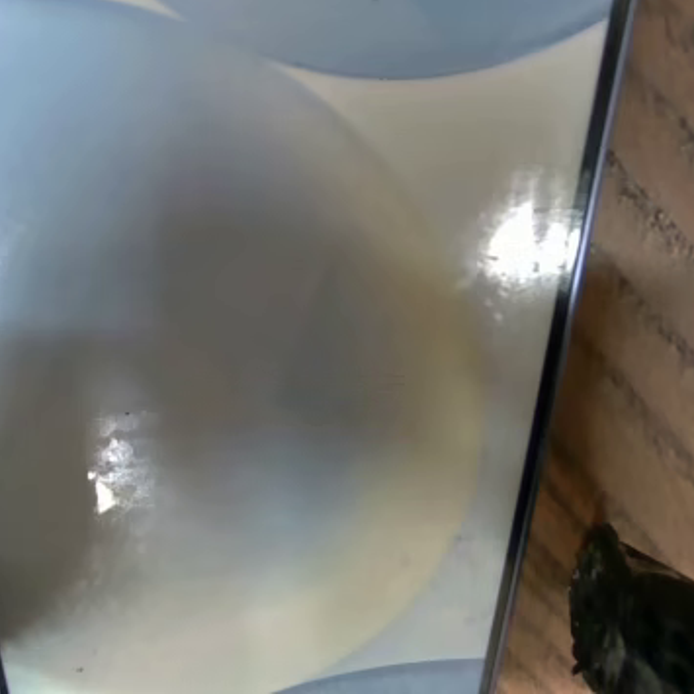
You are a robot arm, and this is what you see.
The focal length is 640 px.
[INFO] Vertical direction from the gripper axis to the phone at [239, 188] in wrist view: up
